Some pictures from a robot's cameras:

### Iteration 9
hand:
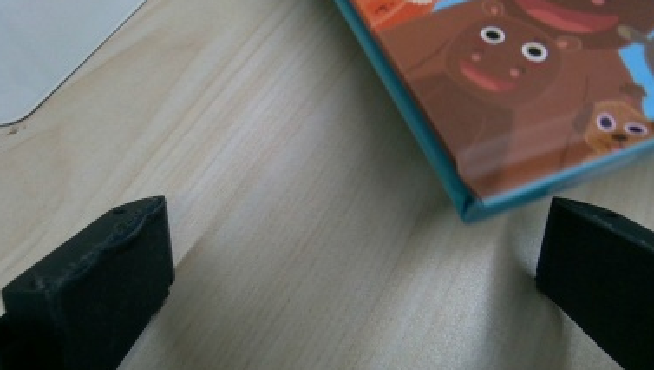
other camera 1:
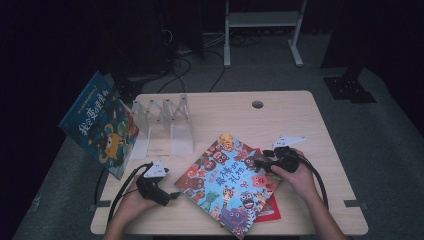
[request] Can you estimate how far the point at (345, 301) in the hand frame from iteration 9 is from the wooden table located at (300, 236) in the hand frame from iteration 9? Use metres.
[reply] Approximately 0.020 m
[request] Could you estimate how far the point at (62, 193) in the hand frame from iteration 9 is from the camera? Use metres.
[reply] Approximately 0.106 m

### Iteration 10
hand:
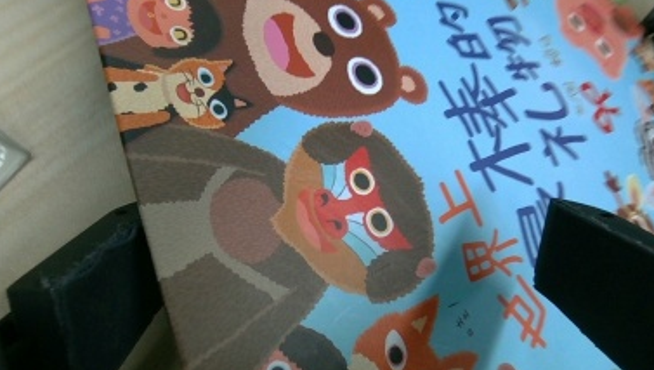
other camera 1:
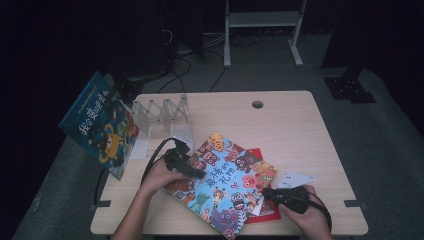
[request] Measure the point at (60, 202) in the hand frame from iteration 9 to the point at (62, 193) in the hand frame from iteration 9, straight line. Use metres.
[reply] Approximately 0.003 m
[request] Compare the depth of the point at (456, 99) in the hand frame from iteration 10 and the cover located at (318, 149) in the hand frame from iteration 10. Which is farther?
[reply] The point at (456, 99) in the hand frame from iteration 10
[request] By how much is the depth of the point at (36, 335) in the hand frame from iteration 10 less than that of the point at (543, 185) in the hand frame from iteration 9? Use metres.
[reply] 0.028 m
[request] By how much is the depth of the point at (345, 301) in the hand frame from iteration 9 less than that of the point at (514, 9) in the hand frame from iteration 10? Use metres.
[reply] 0.059 m
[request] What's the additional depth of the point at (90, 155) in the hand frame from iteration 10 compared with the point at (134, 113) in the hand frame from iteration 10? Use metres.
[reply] Approximately 0.035 m
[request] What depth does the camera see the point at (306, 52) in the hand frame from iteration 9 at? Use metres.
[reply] Approximately 0.132 m
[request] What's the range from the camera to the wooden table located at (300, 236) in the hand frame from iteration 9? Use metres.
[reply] Approximately 0.102 m
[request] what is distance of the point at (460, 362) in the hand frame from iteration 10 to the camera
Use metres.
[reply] Approximately 0.089 m
